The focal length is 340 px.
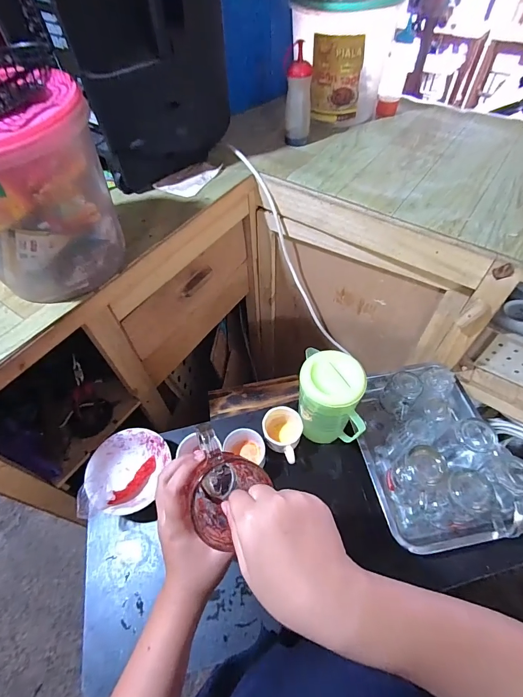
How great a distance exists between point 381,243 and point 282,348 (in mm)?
555

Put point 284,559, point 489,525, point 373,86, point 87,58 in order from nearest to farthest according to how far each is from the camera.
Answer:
point 284,559
point 87,58
point 489,525
point 373,86

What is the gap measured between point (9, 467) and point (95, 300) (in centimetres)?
32.1

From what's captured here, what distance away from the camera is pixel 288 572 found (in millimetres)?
234

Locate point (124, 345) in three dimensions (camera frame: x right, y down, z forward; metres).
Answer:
(-0.274, -0.006, 0.687)

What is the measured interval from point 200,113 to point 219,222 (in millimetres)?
230

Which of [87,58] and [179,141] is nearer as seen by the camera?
[87,58]

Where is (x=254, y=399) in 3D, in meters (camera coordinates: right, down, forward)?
(-0.019, 0.133, 0.896)

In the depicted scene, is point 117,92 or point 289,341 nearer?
point 117,92

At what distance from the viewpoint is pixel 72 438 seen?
2.466 ft

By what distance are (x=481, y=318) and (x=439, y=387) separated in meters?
0.16

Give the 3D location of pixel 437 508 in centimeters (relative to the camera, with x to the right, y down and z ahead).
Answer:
(31.4, 28.7, 61.3)

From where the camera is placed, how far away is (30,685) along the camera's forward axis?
1013 mm

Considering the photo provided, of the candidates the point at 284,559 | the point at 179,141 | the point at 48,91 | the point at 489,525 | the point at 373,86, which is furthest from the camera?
the point at 373,86

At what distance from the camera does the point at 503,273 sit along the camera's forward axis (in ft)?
1.96

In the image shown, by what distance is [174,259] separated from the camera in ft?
2.30

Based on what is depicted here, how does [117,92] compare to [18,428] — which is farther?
[18,428]

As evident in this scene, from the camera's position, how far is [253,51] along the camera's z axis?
2.865 ft

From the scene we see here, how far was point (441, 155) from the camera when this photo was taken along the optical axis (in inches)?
30.42

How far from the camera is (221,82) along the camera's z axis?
0.71 meters

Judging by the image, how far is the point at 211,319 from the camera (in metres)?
0.92

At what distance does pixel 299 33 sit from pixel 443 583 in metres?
1.21

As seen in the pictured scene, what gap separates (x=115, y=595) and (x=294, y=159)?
934mm
